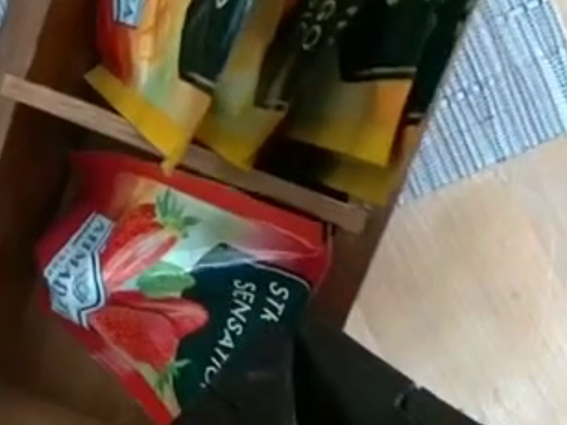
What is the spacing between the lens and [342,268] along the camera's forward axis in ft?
0.350

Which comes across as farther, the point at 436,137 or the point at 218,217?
the point at 436,137

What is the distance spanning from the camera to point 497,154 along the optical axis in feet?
0.484

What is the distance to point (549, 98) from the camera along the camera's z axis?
146 mm

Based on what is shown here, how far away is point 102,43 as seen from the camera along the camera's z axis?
0.107 metres

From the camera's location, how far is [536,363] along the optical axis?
149 mm

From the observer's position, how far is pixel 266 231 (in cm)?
10.6

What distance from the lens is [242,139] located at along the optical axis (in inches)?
3.98

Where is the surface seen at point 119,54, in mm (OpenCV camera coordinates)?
(-29, -28, 103)

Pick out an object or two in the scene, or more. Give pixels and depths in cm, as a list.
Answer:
- red sachet [156, 294]: 10.9 cm

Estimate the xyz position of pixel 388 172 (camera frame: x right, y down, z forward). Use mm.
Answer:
(17, -7, 102)

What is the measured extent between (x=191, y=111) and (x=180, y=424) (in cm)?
5.2

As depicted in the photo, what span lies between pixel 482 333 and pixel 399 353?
20mm

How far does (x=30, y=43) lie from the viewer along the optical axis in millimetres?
99

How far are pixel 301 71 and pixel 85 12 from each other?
0.136ft

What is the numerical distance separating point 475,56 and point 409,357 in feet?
0.244

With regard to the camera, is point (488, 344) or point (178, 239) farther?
point (488, 344)
